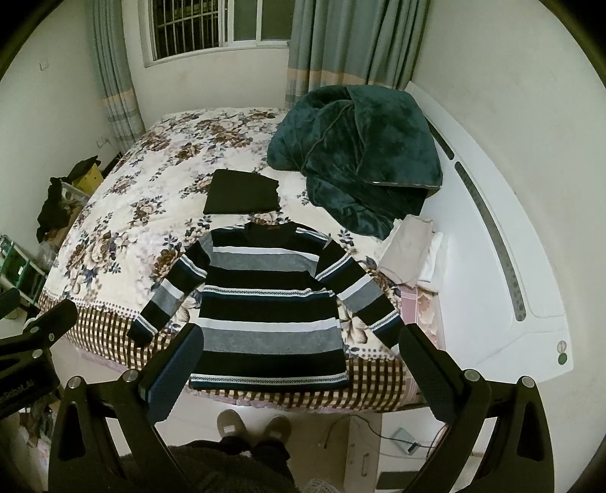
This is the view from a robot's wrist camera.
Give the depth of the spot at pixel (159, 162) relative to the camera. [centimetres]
101.3
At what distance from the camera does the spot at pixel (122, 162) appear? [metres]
1.026
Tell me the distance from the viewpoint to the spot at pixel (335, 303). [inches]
27.9
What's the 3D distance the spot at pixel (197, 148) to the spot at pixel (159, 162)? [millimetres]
230
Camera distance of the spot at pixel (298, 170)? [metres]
1.009
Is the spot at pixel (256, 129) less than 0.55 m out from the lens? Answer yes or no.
no
